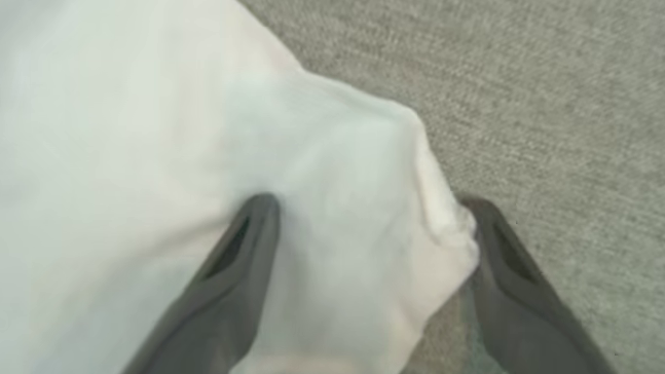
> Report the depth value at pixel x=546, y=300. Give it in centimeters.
Maybe 8 cm.
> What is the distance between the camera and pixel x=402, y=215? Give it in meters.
Estimated at 0.09 m.
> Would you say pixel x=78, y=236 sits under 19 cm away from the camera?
Yes.
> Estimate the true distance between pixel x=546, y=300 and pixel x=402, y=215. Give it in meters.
Roughly 0.03 m in a straight line.
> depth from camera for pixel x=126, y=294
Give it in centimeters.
Roughly 10 cm.
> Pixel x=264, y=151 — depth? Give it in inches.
4 in or so.
